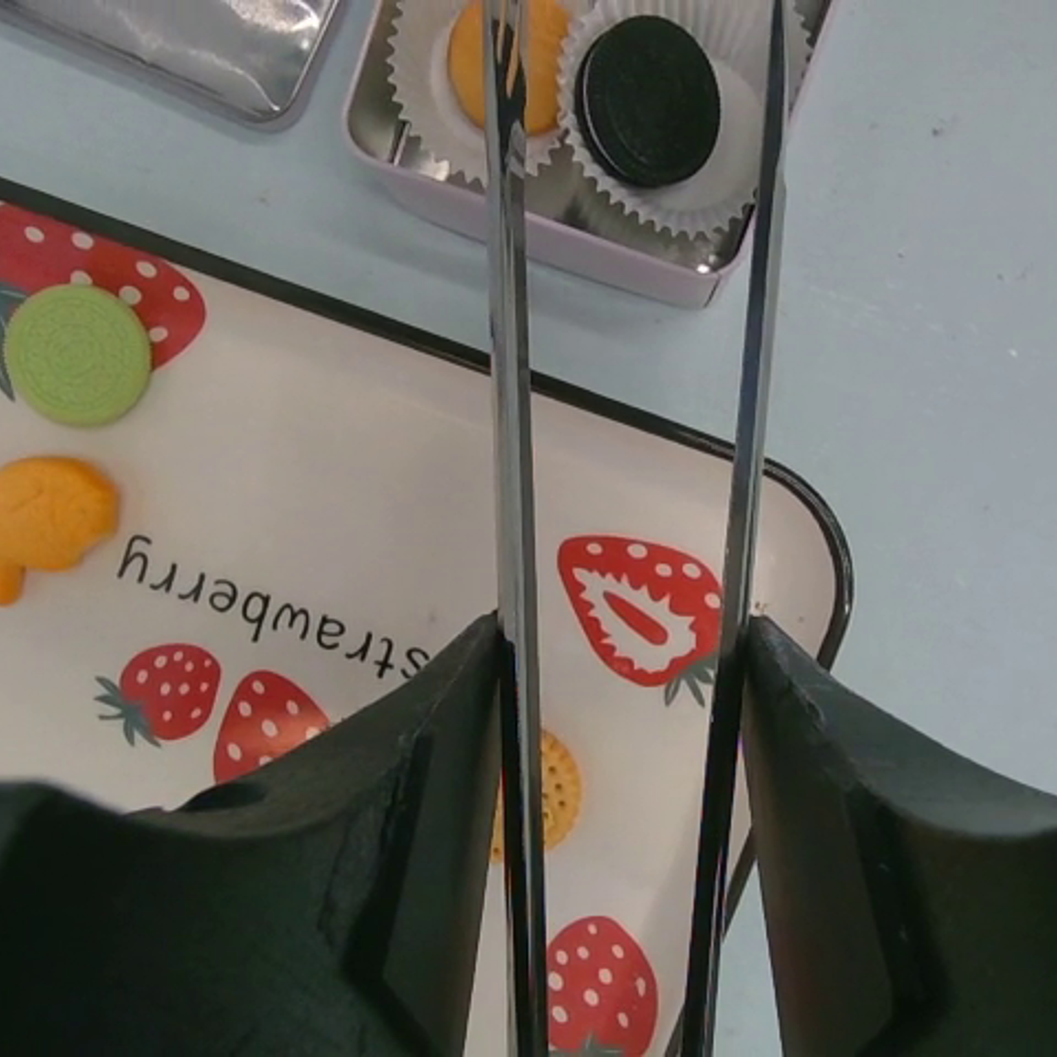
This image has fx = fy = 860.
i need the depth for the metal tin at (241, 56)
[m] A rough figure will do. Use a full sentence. The distance between the lens and the metal tin at (241, 56) is 0.27 m.
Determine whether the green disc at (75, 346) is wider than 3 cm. yep
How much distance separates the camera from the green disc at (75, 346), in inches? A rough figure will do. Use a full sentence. Measured from the camera, the green disc at (75, 346) is 11 in away.
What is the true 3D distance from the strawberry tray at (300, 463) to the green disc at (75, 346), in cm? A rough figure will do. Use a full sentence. distance from the strawberry tray at (300, 463) to the green disc at (75, 346) is roughly 8 cm
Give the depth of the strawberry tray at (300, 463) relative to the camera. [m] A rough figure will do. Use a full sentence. The camera sees the strawberry tray at (300, 463) at a depth of 0.28 m.
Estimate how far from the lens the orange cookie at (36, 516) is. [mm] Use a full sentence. From where the picture was taken, the orange cookie at (36, 516) is about 266 mm away.
